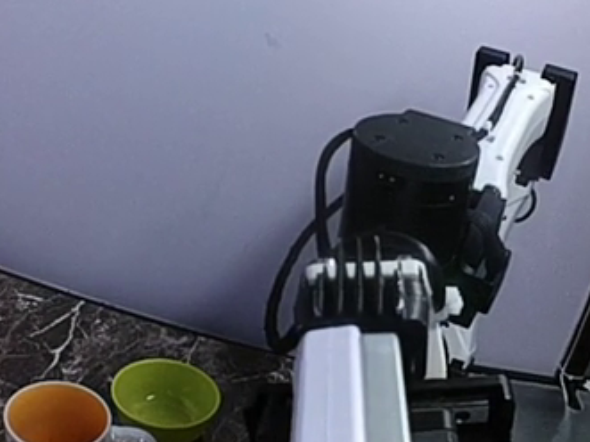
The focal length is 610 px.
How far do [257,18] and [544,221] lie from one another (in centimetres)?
45.6

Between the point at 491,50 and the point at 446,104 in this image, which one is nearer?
the point at 491,50

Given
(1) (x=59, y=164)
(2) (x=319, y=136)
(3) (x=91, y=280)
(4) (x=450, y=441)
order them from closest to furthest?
1. (4) (x=450, y=441)
2. (2) (x=319, y=136)
3. (1) (x=59, y=164)
4. (3) (x=91, y=280)

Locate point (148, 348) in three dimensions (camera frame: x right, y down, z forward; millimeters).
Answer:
(-186, 163, 757)

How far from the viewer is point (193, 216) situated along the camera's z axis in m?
0.837

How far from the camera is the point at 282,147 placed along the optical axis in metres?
0.783

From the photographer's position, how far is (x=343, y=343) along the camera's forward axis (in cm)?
11.2

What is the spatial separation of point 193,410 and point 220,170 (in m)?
0.323

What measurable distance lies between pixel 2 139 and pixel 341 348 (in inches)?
34.65

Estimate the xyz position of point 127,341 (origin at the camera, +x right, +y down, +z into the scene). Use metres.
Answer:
(-0.216, 0.156, 0.763)

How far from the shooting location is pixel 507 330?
2.704 feet

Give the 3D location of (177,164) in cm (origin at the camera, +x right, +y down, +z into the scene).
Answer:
(-15.9, -7.4, 81.6)

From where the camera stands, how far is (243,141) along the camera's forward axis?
790mm

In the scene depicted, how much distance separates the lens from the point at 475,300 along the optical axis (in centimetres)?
33.1

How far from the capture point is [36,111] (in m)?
0.827

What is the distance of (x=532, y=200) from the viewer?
1.985 feet

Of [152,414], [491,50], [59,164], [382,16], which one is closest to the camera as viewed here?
[491,50]

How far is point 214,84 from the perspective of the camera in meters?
0.771

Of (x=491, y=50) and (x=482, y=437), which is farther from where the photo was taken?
(x=491, y=50)

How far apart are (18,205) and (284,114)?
44.6cm

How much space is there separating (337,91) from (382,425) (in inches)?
26.87

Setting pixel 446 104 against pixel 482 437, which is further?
pixel 446 104

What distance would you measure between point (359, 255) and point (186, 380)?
1.738ft
